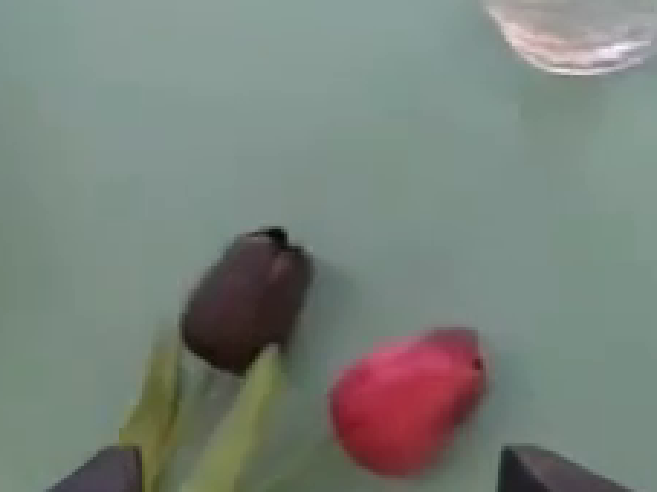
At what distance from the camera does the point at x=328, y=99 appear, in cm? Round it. 33 centimeters
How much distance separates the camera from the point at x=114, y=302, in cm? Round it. 34 centimeters
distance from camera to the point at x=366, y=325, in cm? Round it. 30 centimeters
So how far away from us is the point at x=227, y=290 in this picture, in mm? 285 millimeters
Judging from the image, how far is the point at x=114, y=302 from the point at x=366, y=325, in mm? 99 millimeters
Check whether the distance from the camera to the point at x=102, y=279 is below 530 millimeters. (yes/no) Yes
